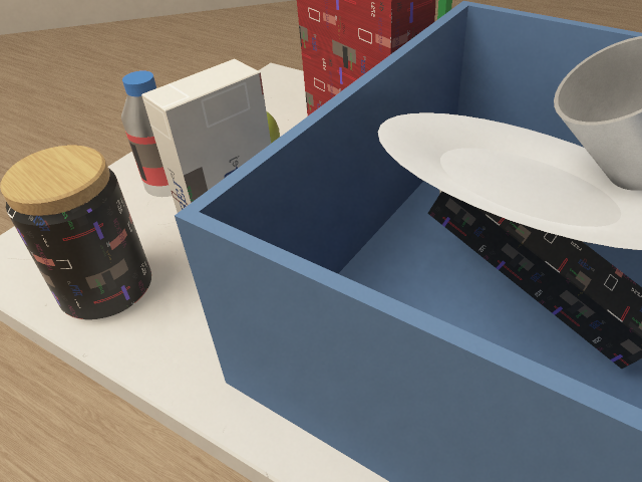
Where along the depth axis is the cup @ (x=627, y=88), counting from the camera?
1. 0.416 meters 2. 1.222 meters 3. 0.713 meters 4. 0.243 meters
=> 1.
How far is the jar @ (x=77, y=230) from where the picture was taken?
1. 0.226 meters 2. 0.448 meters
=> 2.
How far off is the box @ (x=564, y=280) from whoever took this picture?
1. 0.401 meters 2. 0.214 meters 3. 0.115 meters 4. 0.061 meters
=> 1.
